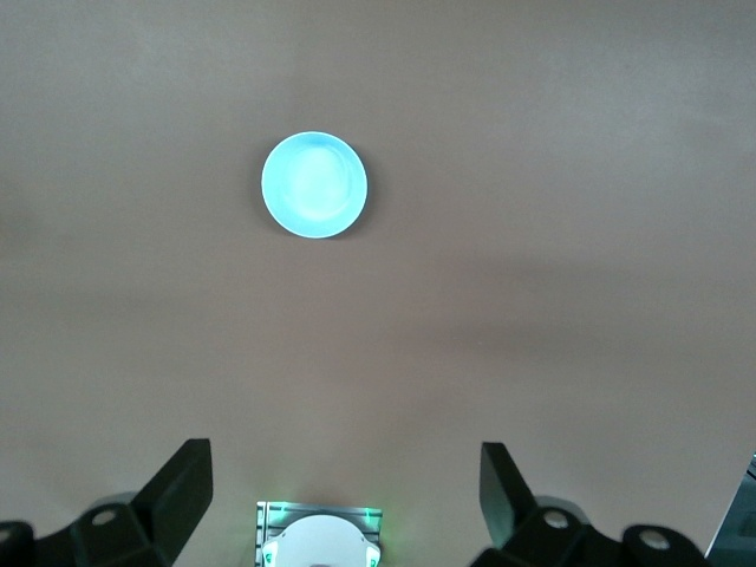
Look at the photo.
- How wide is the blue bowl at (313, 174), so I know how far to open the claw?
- 121 millimetres
